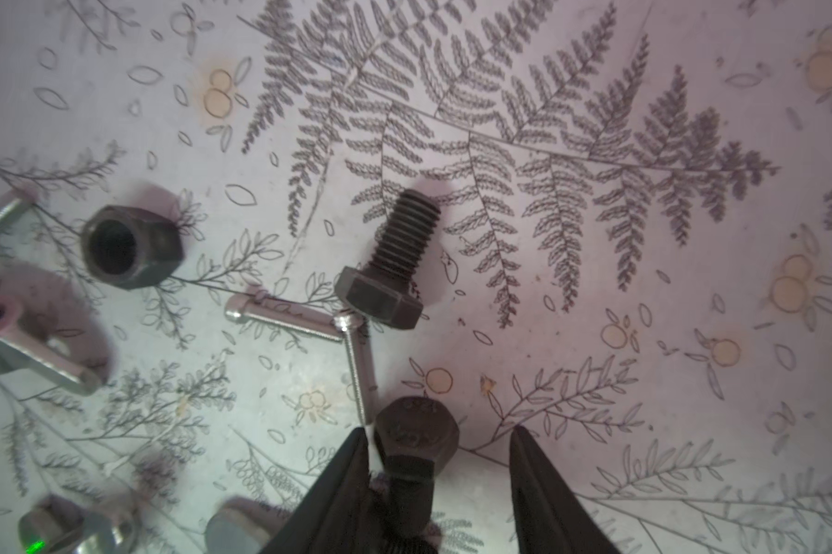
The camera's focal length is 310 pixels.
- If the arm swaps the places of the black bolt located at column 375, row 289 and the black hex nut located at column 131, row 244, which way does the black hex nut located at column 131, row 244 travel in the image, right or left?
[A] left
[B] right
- B
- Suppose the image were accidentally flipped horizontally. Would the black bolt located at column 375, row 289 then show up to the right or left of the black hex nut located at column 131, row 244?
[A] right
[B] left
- B
